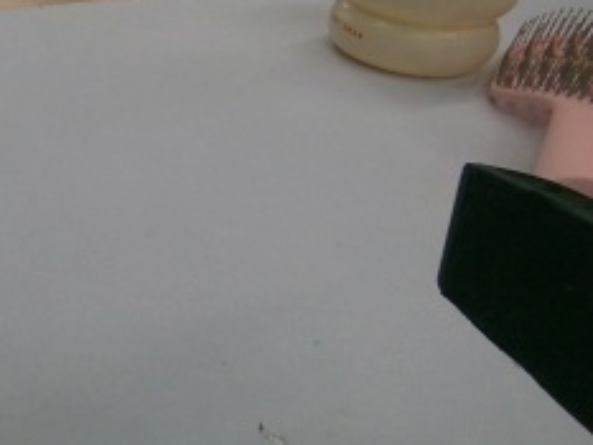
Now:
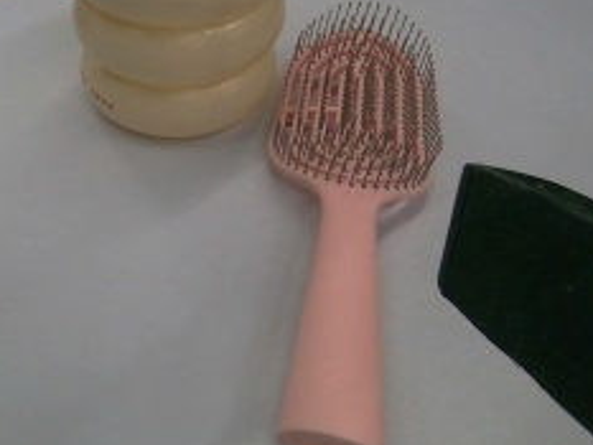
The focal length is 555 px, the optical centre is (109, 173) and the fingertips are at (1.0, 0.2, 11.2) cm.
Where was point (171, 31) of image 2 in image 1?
out of view
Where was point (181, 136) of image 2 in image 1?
[415, 72]
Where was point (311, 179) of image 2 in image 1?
[541, 95]
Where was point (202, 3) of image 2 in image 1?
out of view
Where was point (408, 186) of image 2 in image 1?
out of view
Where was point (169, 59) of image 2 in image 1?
out of view
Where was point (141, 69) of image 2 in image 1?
[399, 1]
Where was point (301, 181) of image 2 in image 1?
[529, 100]
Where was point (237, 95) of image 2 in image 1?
[467, 48]
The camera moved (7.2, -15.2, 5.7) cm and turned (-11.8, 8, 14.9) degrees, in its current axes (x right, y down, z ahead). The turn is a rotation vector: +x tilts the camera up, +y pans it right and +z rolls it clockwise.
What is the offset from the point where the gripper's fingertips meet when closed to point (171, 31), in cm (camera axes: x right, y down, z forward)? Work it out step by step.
In image 1: out of view, so can't triangulate
Estimated depth ≈ 23.9 cm
Right of the camera = (x - centre x) × depth / focal length = (171 - 109) × 23.9 / 555 = 2.7 cm
Down from the camera = (y - centre y) × depth / focal length = (31 - 173) × 23.9 / 555 = -6.1 cm
Offset = (right, down, depth) - fingertips = (2.7, -6.1, 23.9) - (1.0, 0.2, 11.2) = (1.7, -6.3, 12.7) cm
Between the fingers? no
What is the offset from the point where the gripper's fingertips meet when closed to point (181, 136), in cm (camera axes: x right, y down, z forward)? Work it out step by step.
In image 1: (415, 72)
Lens distortion: small
With the camera's turn undone = (415, 72) rotated by (11.8, -8, -14.9) degrees = (289, -109)
Disparity in y = -109 - 136 = -245 px
Pixels from centre = -109 - 173 = -282 px
Depth = (focal length × move down - pixels from centre × move ahead) / disparity = (555 × (-15.2) - (-282) × 5.7) / (-245) = (-8436 - (-1607.4)) / (-245) = -6828.6 / (-245) = 27.9 cm
Right of the camera = (x - centre x) × depth / focal length = (181 - 109) × 27.9 / 555 = 3.6 cm
Down from the camera = (y - centre y) × depth / focal length = (136 - 173) × 27.9 / 555 = -1.9 cm
Offset = (right, down, depth) - fingertips = (3.6, -1.9, 27.9) - (1.0, 0.2, 11.2) = (2.6, -2.1, 16.7) cm
Between the fingers? no
